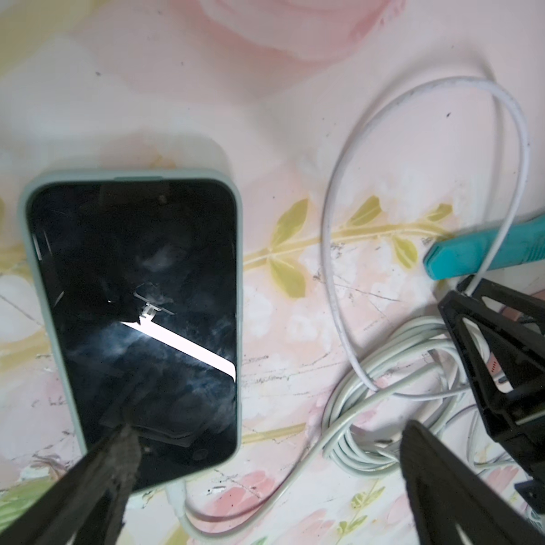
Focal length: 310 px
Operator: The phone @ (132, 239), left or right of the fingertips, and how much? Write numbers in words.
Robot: left five centimetres
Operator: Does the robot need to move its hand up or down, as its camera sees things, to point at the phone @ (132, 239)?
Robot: up
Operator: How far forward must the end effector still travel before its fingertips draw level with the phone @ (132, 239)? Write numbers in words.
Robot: four centimetres
